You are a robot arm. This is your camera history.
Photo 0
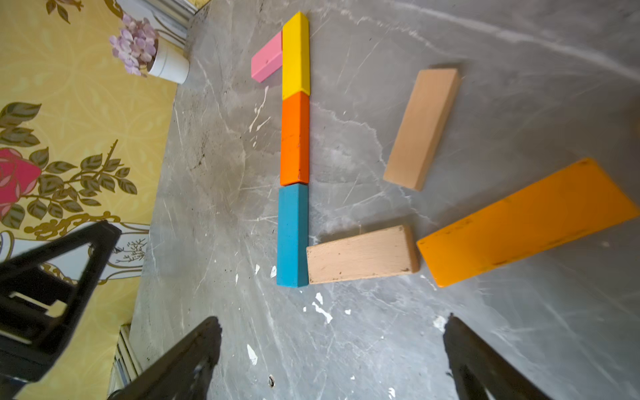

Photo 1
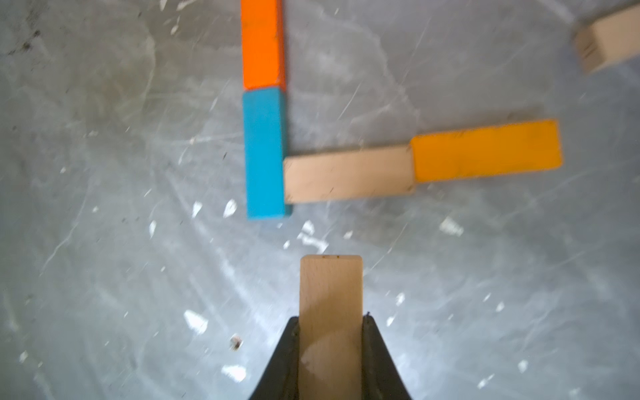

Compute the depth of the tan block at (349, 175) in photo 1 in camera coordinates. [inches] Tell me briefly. Estimated at 6 in.
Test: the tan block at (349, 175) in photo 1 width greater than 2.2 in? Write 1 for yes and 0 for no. 0
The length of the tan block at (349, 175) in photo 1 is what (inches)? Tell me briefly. 4 in.
